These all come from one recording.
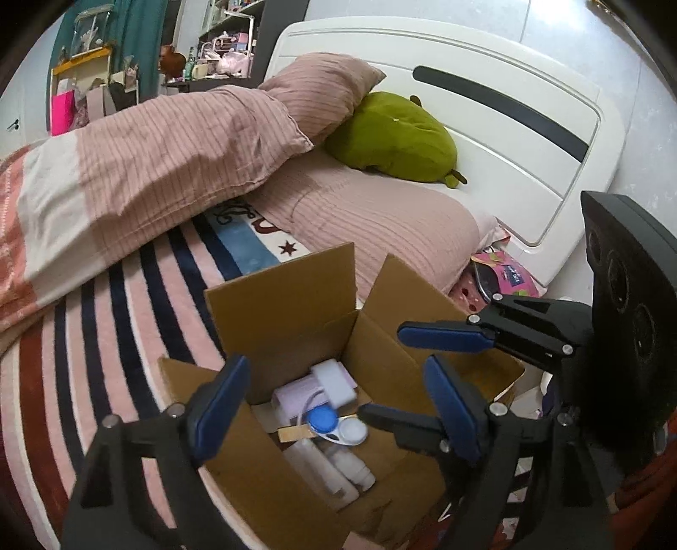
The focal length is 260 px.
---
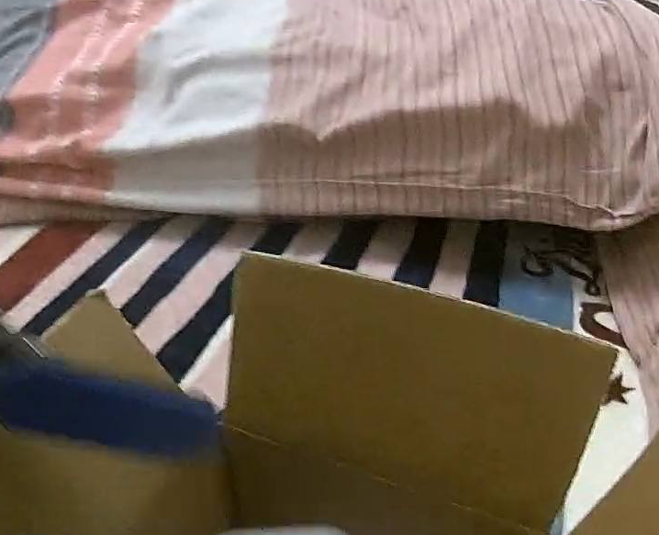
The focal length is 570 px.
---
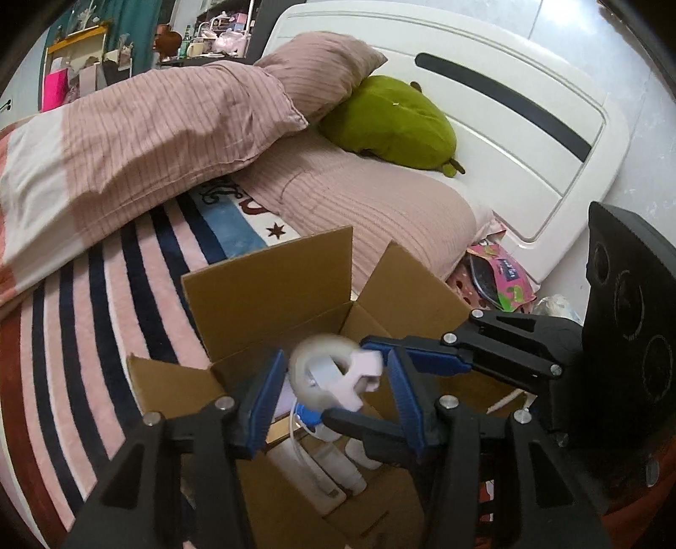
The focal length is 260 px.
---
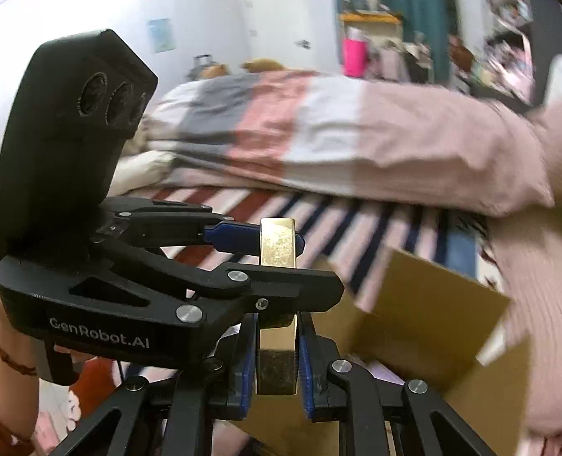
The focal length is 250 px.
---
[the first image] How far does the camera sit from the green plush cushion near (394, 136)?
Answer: 50.0 cm
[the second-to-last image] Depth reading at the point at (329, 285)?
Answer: 20.4 cm
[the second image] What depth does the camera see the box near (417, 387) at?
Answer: 17.9 cm
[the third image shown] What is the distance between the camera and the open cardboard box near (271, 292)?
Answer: 16.8 cm
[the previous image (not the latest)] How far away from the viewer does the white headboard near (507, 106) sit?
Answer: 41.0 cm
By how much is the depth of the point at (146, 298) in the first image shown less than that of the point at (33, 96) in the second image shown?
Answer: 23.5 cm
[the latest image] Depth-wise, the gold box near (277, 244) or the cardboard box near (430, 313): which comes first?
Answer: the gold box
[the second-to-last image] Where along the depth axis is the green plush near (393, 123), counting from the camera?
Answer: 46.5 cm
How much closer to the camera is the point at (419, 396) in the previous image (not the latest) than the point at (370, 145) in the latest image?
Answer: 39.8 cm
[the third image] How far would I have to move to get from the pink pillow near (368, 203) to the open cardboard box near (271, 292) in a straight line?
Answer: 28.3 cm
